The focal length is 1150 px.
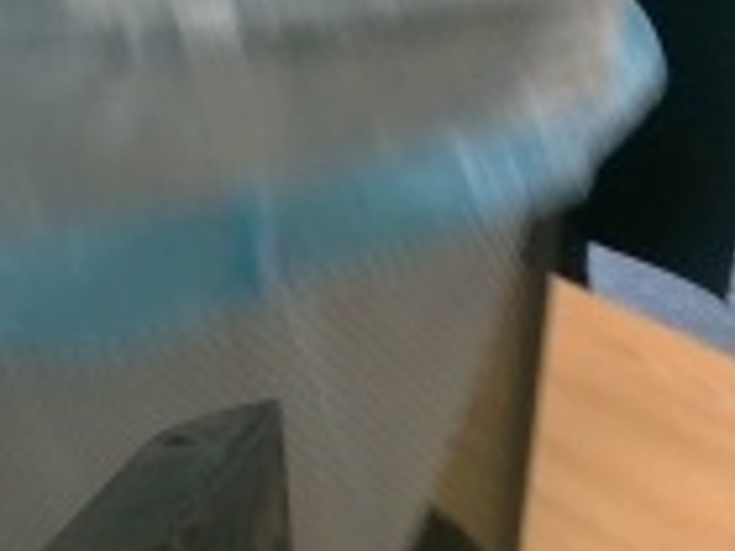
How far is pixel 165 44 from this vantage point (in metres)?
0.214

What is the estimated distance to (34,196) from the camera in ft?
0.741

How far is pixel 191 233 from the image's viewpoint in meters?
0.229

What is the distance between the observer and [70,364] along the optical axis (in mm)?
262

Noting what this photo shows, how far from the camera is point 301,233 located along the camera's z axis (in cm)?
23.3

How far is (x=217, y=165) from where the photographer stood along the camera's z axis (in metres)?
0.224

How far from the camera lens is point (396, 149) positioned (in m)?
0.235
